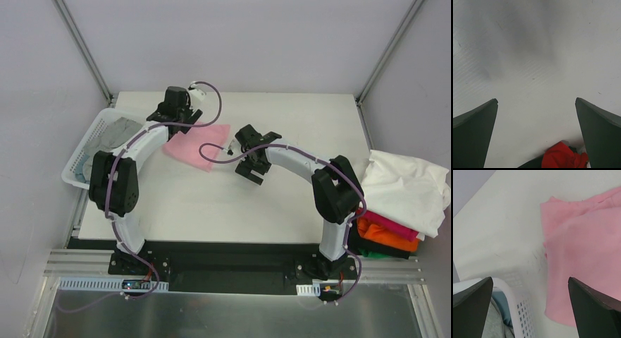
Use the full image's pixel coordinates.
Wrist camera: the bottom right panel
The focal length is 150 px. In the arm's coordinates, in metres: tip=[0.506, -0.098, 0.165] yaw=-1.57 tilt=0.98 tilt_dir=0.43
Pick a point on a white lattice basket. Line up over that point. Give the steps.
White lattice basket: at (522, 323)
Spot straight below the gripper: (574, 270)
Error right in the image ≈ -0.061 m
Error up in the image ≈ -0.083 m
Image right, in the arm's axes = (cos(yaw), sin(yaw)) = (cos(-1.57), sin(-1.57)) = (0.001, -1.000)
Image up, in the arm's axes = (-sin(yaw), cos(yaw)) = (1.000, 0.001)
Move = error right × image right + error up × image up = -0.061 × (0.001, -1.000) + (-0.083) × (1.000, 0.001) = (-0.083, 0.061) m
New position = tip + move = (0.506, -0.098) + (-0.083, 0.061) = (0.423, -0.037) m
Distance to move = √((-0.083)² + 0.061²) = 0.103 m
Lined up before moving (within 0.02 m)? 0.103 ≥ 0.02, so no
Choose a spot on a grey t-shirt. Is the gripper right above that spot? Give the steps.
Grey t-shirt: at (495, 333)
Spot straight below the gripper: (574, 270)
Error right in the image ≈ -0.121 m
Error up in the image ≈ -0.115 m
Image right, in the arm's axes = (cos(yaw), sin(yaw)) = (cos(-1.57), sin(-1.57)) = (0.001, -1.000)
Image up, in the arm's axes = (-sin(yaw), cos(yaw)) = (1.000, 0.001)
Move = error right × image right + error up × image up = -0.121 × (0.001, -1.000) + (-0.115) × (1.000, 0.001) = (-0.115, 0.121) m
New position = tip + move = (0.506, -0.098) + (-0.115, 0.121) = (0.391, 0.023) m
Distance to move = √((-0.115)² + 0.121²) = 0.167 m
Lined up (within 0.02 m)? 0.167 ≥ 0.02, so no
